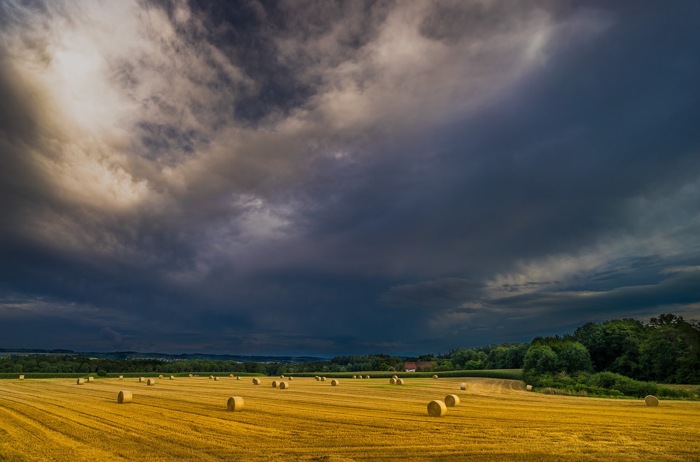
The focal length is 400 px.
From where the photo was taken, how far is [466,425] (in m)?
16.1

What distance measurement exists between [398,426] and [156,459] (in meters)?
8.83

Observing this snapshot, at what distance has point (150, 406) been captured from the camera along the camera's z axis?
23266mm

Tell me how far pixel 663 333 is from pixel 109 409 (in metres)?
57.7

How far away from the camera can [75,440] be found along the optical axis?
526 inches

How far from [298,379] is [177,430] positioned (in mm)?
49341

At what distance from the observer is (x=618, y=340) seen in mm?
58781

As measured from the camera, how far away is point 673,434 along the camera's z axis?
14.2 m

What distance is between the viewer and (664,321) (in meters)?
57.6

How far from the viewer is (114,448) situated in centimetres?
1222

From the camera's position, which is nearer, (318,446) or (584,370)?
(318,446)

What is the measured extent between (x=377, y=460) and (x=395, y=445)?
1870mm

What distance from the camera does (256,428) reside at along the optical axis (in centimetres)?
1568

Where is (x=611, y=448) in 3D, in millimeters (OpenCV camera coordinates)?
(8003, 6632, 12188)

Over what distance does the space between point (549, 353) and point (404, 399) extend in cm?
3380

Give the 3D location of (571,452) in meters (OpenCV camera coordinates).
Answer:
(6.42, 6.42, 11.57)

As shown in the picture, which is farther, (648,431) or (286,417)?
(286,417)

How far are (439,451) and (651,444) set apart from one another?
282 inches

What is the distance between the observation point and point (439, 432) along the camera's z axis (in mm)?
14578

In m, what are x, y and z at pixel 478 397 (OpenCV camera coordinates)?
(9.85, 12.74, 30.59)

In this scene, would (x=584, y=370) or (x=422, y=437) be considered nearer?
(x=422, y=437)

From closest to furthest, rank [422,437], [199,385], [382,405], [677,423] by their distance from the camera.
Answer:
[422,437] < [677,423] < [382,405] < [199,385]

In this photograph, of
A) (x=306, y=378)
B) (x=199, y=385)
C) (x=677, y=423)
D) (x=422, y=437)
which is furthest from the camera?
(x=306, y=378)
